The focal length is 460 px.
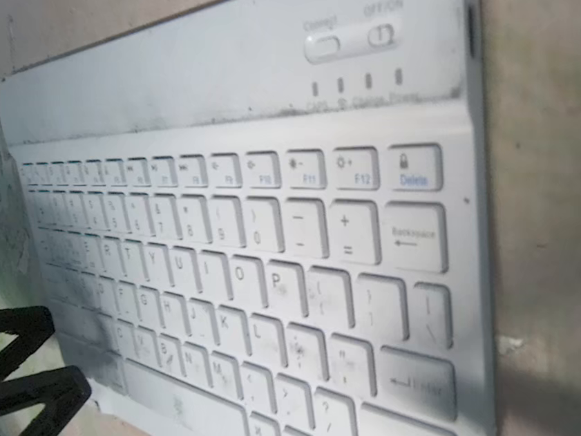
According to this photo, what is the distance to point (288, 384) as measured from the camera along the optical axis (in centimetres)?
14.2

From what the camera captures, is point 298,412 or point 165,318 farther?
point 165,318

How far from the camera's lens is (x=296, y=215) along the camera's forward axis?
12.6 centimetres

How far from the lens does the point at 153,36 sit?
0.161 meters

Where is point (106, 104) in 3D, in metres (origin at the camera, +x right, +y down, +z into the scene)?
(-0.062, -0.038, 0.191)

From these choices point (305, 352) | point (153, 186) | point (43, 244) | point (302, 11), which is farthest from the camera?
point (43, 244)

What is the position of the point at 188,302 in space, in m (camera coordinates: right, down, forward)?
(-0.032, 0.027, 0.175)

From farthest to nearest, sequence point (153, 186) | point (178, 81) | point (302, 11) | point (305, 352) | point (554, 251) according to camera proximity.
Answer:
point (153, 186), point (178, 81), point (305, 352), point (302, 11), point (554, 251)

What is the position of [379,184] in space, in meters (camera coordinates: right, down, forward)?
(0.021, -0.007, 0.104)

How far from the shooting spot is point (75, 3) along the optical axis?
199mm

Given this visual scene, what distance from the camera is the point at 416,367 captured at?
106mm

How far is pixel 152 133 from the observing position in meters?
0.170

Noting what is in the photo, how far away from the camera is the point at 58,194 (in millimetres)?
239

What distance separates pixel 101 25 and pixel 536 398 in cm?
18.2

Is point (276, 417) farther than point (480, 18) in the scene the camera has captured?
Yes

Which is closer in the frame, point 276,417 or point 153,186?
point 276,417

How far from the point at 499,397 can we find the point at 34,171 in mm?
230

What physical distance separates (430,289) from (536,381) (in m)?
0.029

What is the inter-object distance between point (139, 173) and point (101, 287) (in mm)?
67

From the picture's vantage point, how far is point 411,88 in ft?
0.310

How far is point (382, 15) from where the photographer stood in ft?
0.318

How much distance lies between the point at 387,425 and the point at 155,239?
10.6cm

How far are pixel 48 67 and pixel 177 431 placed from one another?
147mm
